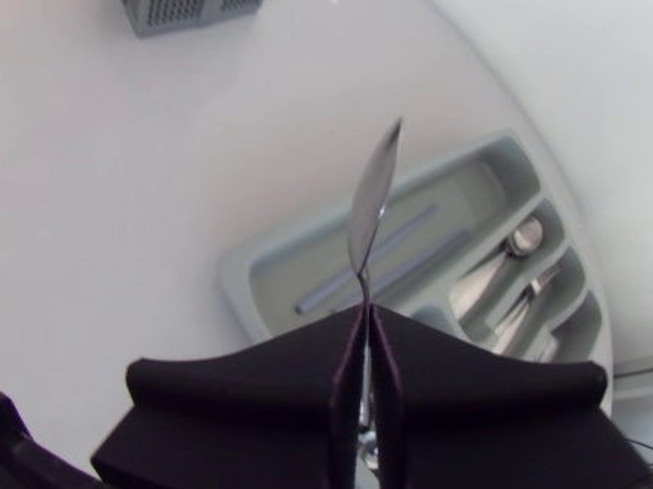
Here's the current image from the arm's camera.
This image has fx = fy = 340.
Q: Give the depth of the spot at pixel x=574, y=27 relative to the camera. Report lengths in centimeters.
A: 37.0
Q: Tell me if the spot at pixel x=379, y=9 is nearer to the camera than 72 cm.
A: Yes
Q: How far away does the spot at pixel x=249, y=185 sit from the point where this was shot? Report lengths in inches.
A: 9.8
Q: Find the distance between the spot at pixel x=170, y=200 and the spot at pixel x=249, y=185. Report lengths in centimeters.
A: 6.1
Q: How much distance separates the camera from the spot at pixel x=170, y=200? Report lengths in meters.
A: 0.220
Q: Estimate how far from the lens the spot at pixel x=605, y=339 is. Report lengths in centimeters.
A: 42.3
